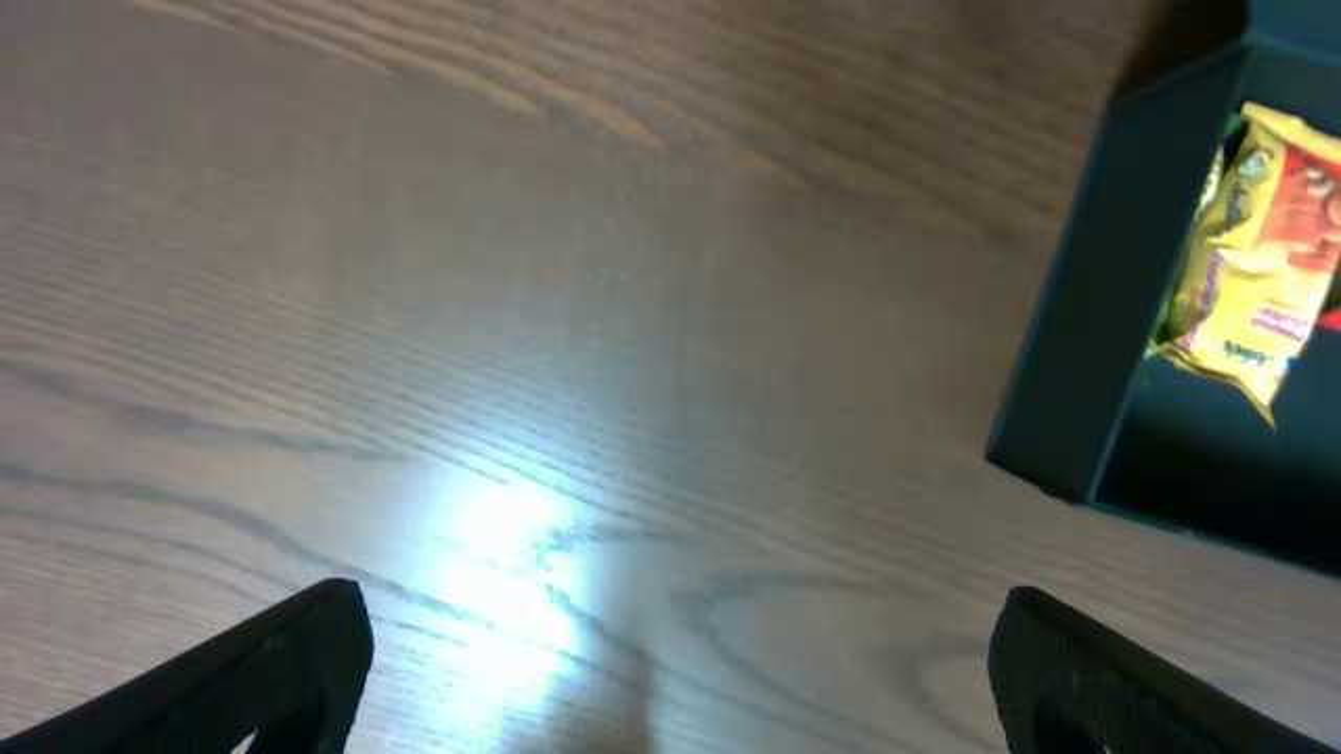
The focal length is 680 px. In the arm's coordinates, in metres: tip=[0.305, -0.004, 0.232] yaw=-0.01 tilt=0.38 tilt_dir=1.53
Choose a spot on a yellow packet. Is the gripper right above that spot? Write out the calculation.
Yellow packet: at (1249, 294)
Spot straight below the gripper: (665, 407)
Offset right in the image ≈ 0.231 m
Offset up in the image ≈ 0.057 m
Image right, in the arm's axes = (cos(yaw), sin(yaw)) = (cos(-0.01), sin(-0.01)) = (1.000, -0.010)
Image up, in the arm's axes = (-sin(yaw), cos(yaw)) = (0.010, 1.000)
Move = offset right * image right + offset up * image up = 0.231 * (1.000, -0.010) + 0.057 * (0.010, 1.000) = (0.232, 0.055) m
Goal = tip + move = (0.305, -0.004) + (0.232, 0.055) = (0.537, 0.051) m
Length of the move = sqrt(0.232^2 + 0.055^2) = 0.238 m
Lined up (within 0.02 m)? 0.238 >= 0.02, so no
